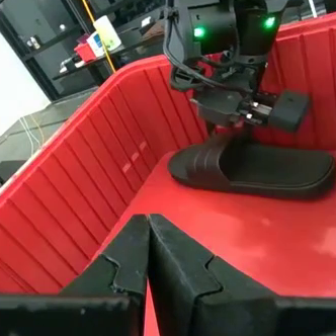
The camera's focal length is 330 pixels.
Q: Please tell me the depth of the black slide near (255, 169) as seen from the camera.
A. 37.1 centimeters B. 78.1 centimeters C. 53.8 centimeters
A: C. 53.8 centimeters
Q: camera to the spot at pixel (50, 65) distance pls
A. 519.4 centimeters B. 243.4 centimeters C. 1108.6 centimeters
A: A. 519.4 centimeters
Q: How much more remote from the camera is the spot at pixel (236, 226) than the spot at pixel (193, 53)?
A. 6.1 centimeters B. 12.8 centimeters
A: B. 12.8 centimeters
Q: Is the distance from the camera to the spot at pixel (321, 63) smaller than the distance from the camera to the spot at pixel (175, 195)?
A. Yes B. No
A: A. Yes
Q: Which has the larger depth value, the spot at pixel (33, 136) or the spot at pixel (150, 155)?
A. the spot at pixel (150, 155) B. the spot at pixel (33, 136)
A: B. the spot at pixel (33, 136)
